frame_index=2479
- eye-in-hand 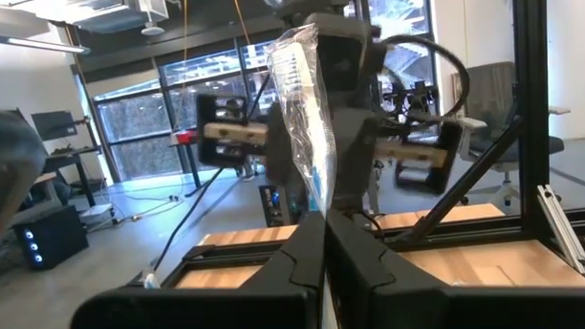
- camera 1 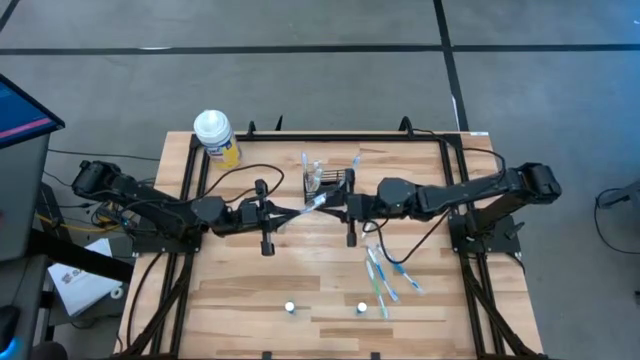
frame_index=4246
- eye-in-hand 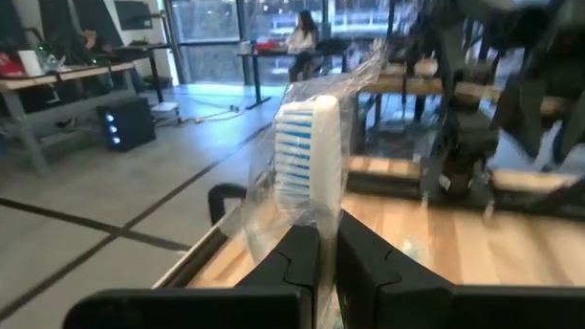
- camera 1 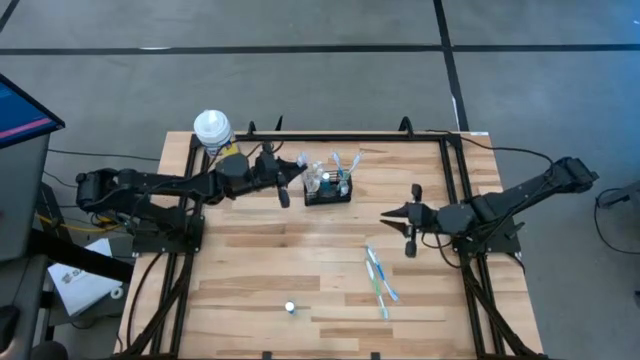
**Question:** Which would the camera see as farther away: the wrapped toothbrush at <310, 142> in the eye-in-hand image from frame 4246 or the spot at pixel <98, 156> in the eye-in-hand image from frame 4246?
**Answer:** the spot at pixel <98, 156> in the eye-in-hand image from frame 4246

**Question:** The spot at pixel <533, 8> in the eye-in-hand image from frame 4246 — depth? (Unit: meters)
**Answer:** ~0.33 m

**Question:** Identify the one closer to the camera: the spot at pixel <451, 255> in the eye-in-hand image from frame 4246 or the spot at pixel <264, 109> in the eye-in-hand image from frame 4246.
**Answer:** the spot at pixel <451, 255> in the eye-in-hand image from frame 4246

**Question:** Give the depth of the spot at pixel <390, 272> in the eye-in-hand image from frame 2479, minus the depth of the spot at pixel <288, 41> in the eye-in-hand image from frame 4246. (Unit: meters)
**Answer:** -4.04 m

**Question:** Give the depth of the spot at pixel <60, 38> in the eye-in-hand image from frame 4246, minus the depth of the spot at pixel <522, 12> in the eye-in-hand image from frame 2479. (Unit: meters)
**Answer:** 2.64 m

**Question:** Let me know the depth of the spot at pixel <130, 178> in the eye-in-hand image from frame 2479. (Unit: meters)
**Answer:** ~5.26 m

